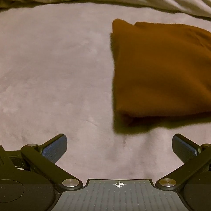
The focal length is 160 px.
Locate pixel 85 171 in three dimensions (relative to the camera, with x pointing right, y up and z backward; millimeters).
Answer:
(-28, -91, -213)

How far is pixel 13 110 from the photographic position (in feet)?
0.871

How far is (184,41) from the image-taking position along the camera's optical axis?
0.866 feet

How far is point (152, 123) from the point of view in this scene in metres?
0.239

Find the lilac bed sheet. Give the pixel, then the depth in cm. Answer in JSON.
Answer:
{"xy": [30, 82], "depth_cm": 29.8}

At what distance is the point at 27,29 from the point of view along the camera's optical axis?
0.408 m

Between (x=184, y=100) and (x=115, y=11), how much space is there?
363 millimetres

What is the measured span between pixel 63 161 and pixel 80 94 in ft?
0.381

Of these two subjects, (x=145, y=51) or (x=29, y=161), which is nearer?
(x=29, y=161)

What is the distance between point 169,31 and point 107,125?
0.245 m

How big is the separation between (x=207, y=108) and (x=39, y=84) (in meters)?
0.294

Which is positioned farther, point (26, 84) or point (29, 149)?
point (26, 84)

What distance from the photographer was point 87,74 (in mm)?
304

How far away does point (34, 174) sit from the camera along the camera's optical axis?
66 mm

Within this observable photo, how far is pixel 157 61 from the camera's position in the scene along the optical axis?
0.773ft

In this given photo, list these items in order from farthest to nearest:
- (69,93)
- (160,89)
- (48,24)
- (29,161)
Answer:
(48,24)
(69,93)
(160,89)
(29,161)

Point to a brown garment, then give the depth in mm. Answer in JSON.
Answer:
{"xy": [171, 75], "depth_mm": 220}

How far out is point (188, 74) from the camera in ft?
0.728

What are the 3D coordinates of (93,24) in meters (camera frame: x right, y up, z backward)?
(-0.035, 0.216, -0.399)
